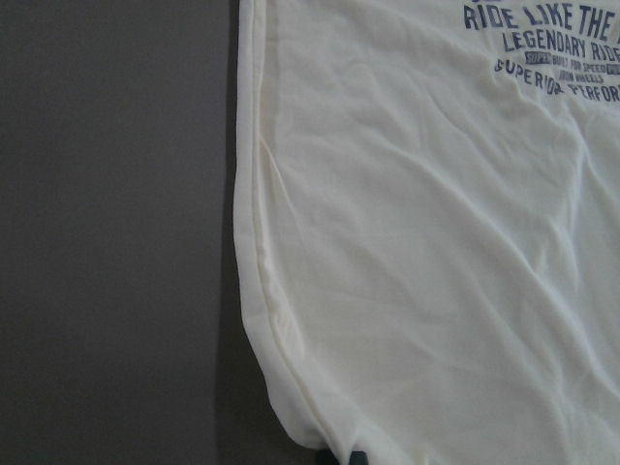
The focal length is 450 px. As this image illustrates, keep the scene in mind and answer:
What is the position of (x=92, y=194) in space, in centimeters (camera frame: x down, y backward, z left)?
(-1.7, -19.2, 9.3)

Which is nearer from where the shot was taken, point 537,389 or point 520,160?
point 537,389

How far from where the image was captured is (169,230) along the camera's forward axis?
196mm

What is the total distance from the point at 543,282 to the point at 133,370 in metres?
0.20

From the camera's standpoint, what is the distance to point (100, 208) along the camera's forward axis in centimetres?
19.1

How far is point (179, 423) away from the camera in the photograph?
0.18 metres

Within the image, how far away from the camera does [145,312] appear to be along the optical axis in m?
0.19

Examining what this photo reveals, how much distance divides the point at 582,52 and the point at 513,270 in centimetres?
15.8

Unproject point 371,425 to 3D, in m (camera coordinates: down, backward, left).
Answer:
(0.080, -0.190, -0.026)

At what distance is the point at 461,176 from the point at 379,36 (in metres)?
0.09

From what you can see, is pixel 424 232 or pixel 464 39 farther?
pixel 464 39

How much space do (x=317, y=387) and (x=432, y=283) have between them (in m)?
0.08

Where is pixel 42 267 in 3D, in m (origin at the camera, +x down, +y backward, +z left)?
(0.013, -0.180, 0.108)

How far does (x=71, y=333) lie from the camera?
17.8cm

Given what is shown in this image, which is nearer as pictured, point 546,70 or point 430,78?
point 430,78

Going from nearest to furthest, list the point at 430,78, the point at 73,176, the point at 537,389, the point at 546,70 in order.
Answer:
the point at 73,176 → the point at 537,389 → the point at 430,78 → the point at 546,70

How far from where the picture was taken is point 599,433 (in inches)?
8.59

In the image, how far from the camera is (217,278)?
0.20 m

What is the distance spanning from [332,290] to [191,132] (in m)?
0.10

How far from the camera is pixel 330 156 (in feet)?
0.73

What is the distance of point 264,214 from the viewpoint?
207mm

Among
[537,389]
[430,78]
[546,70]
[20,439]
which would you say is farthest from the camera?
[546,70]

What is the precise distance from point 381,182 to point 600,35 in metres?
0.19
